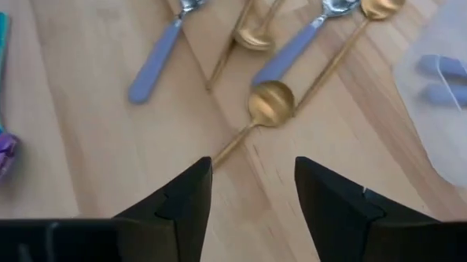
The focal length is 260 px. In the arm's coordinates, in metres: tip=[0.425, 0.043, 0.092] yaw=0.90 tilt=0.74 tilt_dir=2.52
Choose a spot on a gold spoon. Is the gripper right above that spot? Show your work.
Gold spoon: at (270, 103)
Where the gripper would land: (252, 192)
Offset right in the image ≈ 0.017 m
Offset up in the image ≈ 0.069 m
Image right, in the arm's axes = (cos(yaw), sin(yaw)) = (cos(0.90), sin(0.90)) = (0.622, 0.783)
Image up, in the arm's axes = (-sin(yaw), cos(yaw)) = (-0.783, 0.622)
Move = offset right · image right + offset up · image up = 0.017 · (0.622, 0.783) + 0.069 · (-0.783, 0.622) = (-0.043, 0.056) m
New position = tip + move = (0.425, 0.043) + (-0.043, 0.056) = (0.382, 0.099) m
Distance to move = √((-0.043)² + 0.056²) = 0.071 m
Lined up (within 0.02 m)? 0.071 ≥ 0.02, so no
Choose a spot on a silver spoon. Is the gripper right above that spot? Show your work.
Silver spoon: at (150, 74)
Where the gripper would land: (252, 192)
Offset right in the image ≈ -0.092 m
Offset up in the image ≈ 0.105 m
Image right, in the arm's axes = (cos(yaw), sin(yaw)) = (cos(0.90), sin(0.90)) = (0.622, 0.783)
Image up, in the arm's axes = (-sin(yaw), cos(yaw)) = (-0.783, 0.622)
Move = offset right · image right + offset up · image up = -0.092 · (0.622, 0.783) + 0.105 · (-0.783, 0.622) = (-0.139, -0.007) m
New position = tip + move = (0.425, 0.043) + (-0.139, -0.007) = (0.286, 0.036) m
Distance to move = √((-0.139)² + (-0.007)²) = 0.139 m
Lined up (within 0.02 m)? 0.139 ≥ 0.02, so no
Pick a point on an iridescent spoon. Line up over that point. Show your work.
Iridescent spoon: at (0, 147)
Where the gripper would land: (252, 192)
Offset right in the image ≈ -0.200 m
Offset up in the image ≈ 0.032 m
Image right, in the arm's axes = (cos(yaw), sin(yaw)) = (cos(0.90), sin(0.90)) = (0.622, 0.783)
Image up, in the arm's axes = (-sin(yaw), cos(yaw)) = (-0.783, 0.622)
Move = offset right · image right + offset up · image up = -0.200 · (0.622, 0.783) + 0.032 · (-0.783, 0.622) = (-0.149, -0.137) m
New position = tip + move = (0.425, 0.043) + (-0.149, -0.137) = (0.276, -0.094) m
Distance to move = √((-0.149)² + (-0.137)²) = 0.202 m
Lined up to begin with (within 0.02 m)? 0.202 ≥ 0.02, so no
